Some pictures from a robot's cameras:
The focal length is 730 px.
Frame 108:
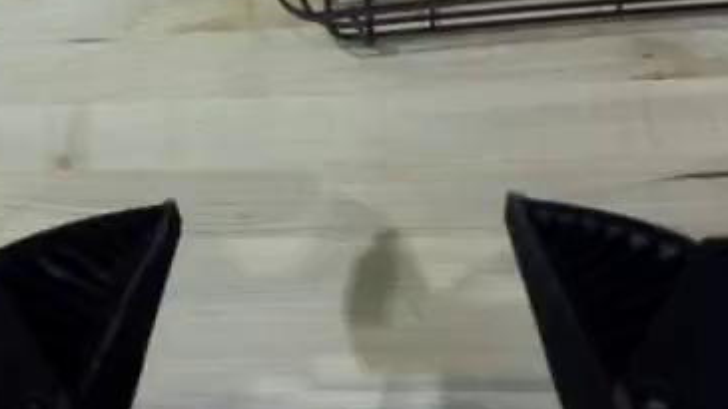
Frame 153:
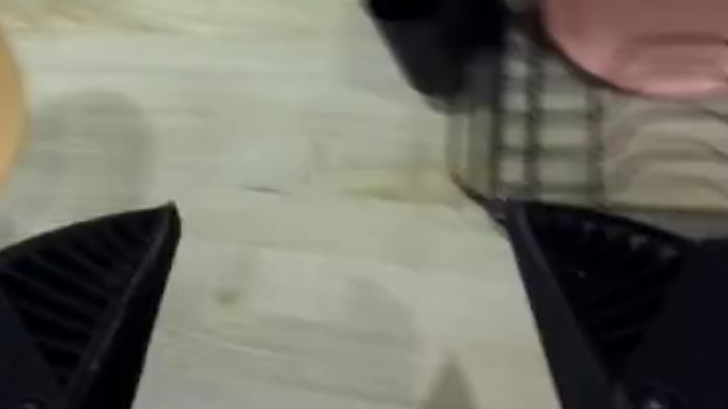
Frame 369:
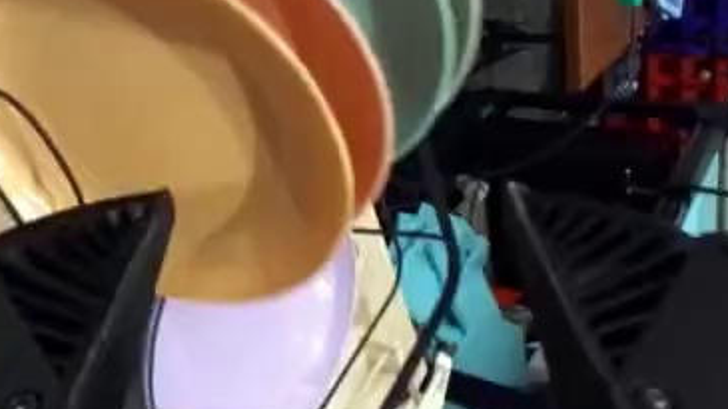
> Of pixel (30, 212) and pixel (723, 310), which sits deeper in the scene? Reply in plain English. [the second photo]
Comparing pixel (30, 212) with pixel (723, 310), the object at greater depth is pixel (30, 212).
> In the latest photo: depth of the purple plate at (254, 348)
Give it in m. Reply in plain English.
Relative to the camera, the purple plate at (254, 348) sits at a depth of 0.439 m.
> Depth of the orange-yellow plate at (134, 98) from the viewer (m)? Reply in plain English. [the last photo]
Looking through the camera, the orange-yellow plate at (134, 98) is about 0.269 m away.
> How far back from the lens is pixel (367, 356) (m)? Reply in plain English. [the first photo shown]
From the lens, pixel (367, 356) is about 0.440 m away.
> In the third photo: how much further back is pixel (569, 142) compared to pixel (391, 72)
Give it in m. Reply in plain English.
Pixel (569, 142) is farther from the camera than pixel (391, 72) by 2.013 m.
